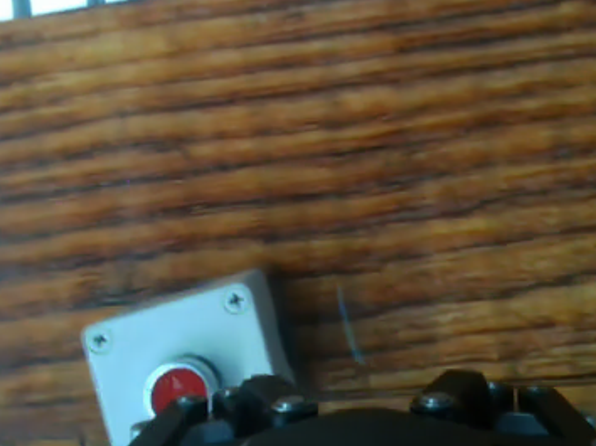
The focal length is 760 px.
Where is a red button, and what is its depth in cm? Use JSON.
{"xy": [187, 381], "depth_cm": 30.1}
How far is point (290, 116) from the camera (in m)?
0.393
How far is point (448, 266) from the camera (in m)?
0.393
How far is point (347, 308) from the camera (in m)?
0.394
